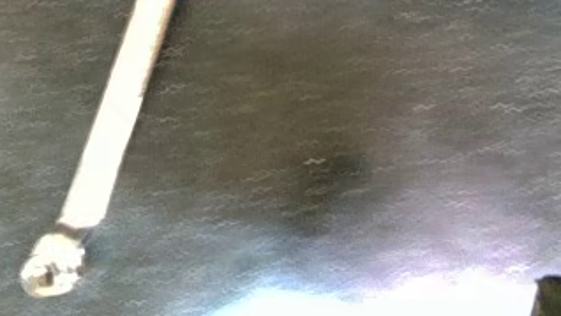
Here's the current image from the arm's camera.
> does point (351, 48) sit further than 5 inches away from the lens
A. No
B. Yes
B.
> From the camera, how far is point (334, 89)?
A. 21 inches
B. 10 inches
C. 4 inches
D. 2 inches
B.
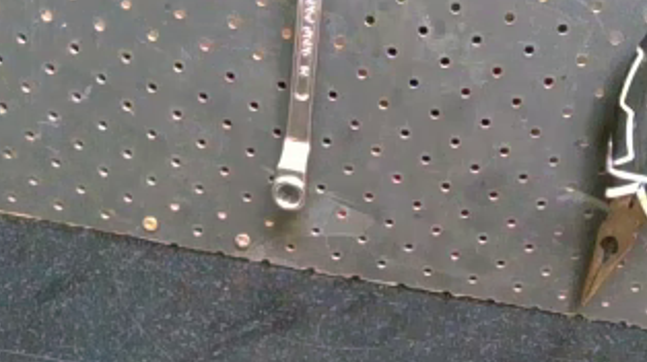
> does point (36, 147) sit further than 33 inches away from the lens
A. Yes
B. No
B.
> From the camera, how far is point (516, 194)?
A. 13 inches
B. 7 inches
C. 50 inches
D. 26 inches
A.
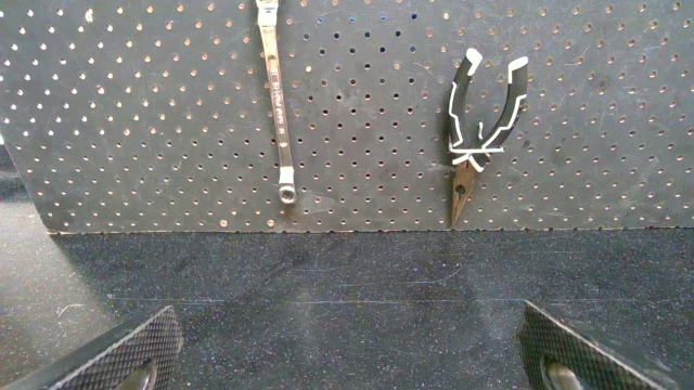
> does point (181, 56) sit further than 20 inches away from the lens
A. Yes
B. No
B.
> From the camera, how far is point (429, 346)?
A. 10 inches
B. 18 inches
C. 34 inches
D. 6 inches
A.
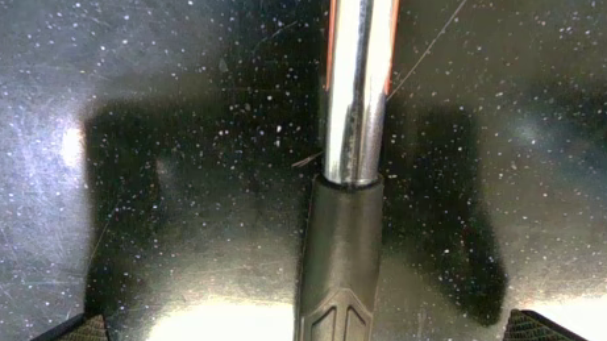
> does point (235, 115) sit further than 1 inch away from the lens
A. No
B. Yes
B.
> From the camera, how far is point (441, 271)?
A. 7 inches
B. 4 inches
B.
